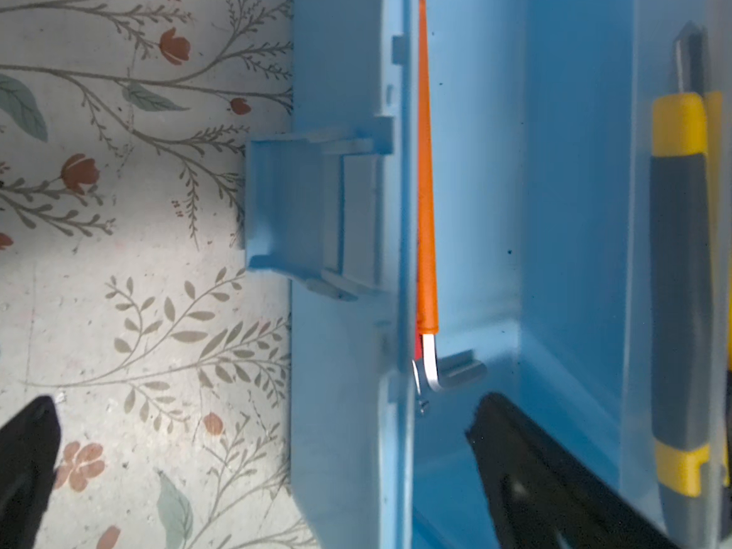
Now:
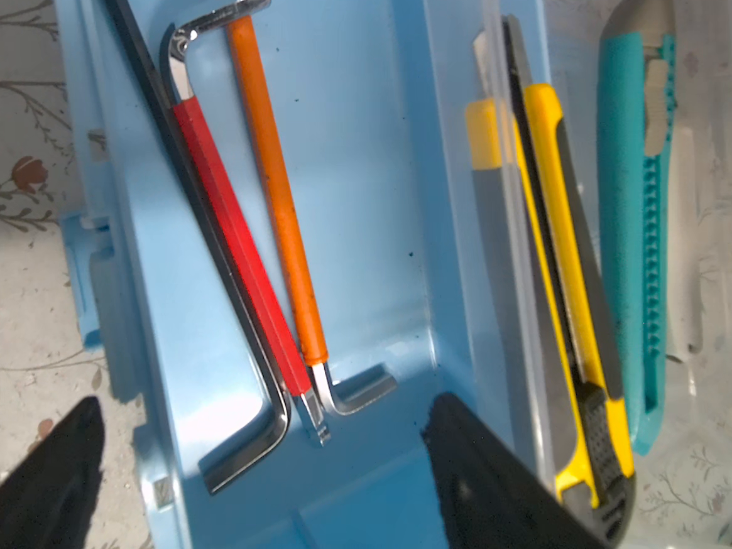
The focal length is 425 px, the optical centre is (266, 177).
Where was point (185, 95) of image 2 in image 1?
moved
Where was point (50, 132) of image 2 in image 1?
[106, 130]
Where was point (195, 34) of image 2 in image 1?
moved
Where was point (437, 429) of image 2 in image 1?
on the gripper
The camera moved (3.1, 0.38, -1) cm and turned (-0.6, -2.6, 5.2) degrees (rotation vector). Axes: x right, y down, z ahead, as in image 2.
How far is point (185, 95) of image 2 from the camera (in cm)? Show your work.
In image 1: it moved, so can't triangulate
Estimated depth ≈ 17.1 cm
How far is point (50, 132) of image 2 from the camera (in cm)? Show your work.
In image 1: (106, 130)
Lens distortion: small
With the camera's turn undone = (106, 130) rotated by (0.6, 2.6, -5.2) degrees = (124, 140)
Shift in x = 124 − 50 = 74 px
Pixels from centre = 124 − 266 = -142 px
Depth = (focal length × move right − pixels from centre × move ahead) ÷ shift = (425 × 3.1 − (-142) × (-1)) ÷ 74 = (1317.5 − 142) ÷ 74 = 1175.5 ÷ 74 = 15.9 cm
